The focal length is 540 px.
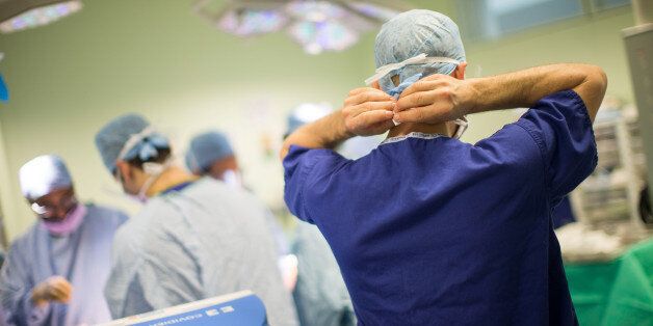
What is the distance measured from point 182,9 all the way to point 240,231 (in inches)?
42.6

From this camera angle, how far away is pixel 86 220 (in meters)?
2.10

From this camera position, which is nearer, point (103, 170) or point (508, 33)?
point (103, 170)

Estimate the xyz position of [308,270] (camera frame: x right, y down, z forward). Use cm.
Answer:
(-8, 48, 244)

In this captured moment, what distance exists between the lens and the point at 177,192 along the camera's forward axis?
2.12 meters

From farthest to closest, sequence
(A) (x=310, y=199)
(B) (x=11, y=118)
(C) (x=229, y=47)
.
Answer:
(C) (x=229, y=47)
(B) (x=11, y=118)
(A) (x=310, y=199)

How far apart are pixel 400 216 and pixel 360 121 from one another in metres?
0.22

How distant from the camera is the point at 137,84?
7.64 feet

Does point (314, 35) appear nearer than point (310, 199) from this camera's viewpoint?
No

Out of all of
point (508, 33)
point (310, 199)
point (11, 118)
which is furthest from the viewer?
point (508, 33)

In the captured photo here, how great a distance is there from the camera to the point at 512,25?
3916 mm

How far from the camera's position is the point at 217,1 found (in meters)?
2.59

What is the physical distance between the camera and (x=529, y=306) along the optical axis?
3.61ft

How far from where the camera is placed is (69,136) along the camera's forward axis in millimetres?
2119

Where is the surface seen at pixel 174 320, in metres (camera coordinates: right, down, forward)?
(-0.43, 0.44, 1.51)

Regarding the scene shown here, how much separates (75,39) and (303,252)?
51.7 inches

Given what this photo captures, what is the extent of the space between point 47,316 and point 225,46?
140 centimetres

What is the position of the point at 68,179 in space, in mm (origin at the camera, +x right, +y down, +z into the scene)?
(-989, 62, 2076)

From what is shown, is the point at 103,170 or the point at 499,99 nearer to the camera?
the point at 499,99

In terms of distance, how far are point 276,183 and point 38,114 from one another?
1.10 metres

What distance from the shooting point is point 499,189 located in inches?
40.9

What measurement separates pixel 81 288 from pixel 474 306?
1.54m

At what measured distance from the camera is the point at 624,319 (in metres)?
1.83
